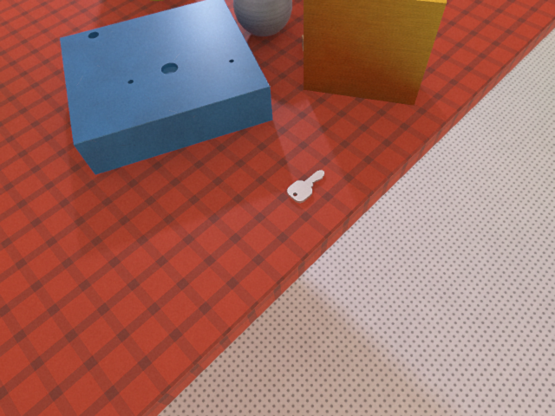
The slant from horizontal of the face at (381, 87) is 90°.
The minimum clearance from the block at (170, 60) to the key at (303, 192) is 3.1 inches.
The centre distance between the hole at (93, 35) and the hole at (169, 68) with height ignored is 4.2 inches.
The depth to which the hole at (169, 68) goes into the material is 0.2 inches.
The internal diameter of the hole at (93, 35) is 0.5 inches.
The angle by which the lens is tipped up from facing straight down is 32°.
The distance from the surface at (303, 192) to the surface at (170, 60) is 7.4 inches.
